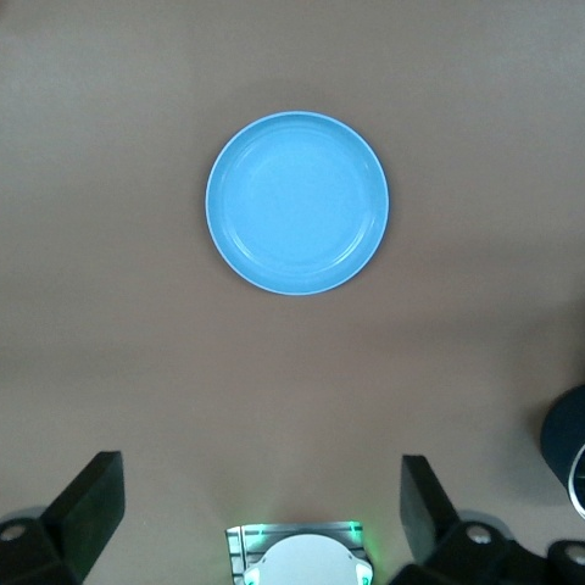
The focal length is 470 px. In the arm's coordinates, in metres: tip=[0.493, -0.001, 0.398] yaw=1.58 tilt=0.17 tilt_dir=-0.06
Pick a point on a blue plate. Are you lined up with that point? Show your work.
Blue plate: at (296, 194)
Where the gripper would land: (288, 250)
Offset right in the picture ≈ 0.011 m
Offset up in the picture ≈ 0.063 m
Picture right, in the arm's axes = (cos(yaw), sin(yaw)) = (cos(1.58), sin(1.58)) = (-0.009, 1.000)
Picture up, in the arm's axes = (-sin(yaw), cos(yaw)) = (-1.000, -0.009)
Move = offset right * picture right + offset up * picture up = 0.011 * (-0.009, 1.000) + 0.063 * (-1.000, -0.009) = (-0.063, 0.010) m
Target = tip + move = (0.493, -0.001) + (-0.063, 0.010) = (0.430, 0.009) m
Distance to move = sqrt((-0.063)^2 + 0.010^2) = 0.064 m
Lined up (within 0.02 m)? 0.064 >= 0.02, so no
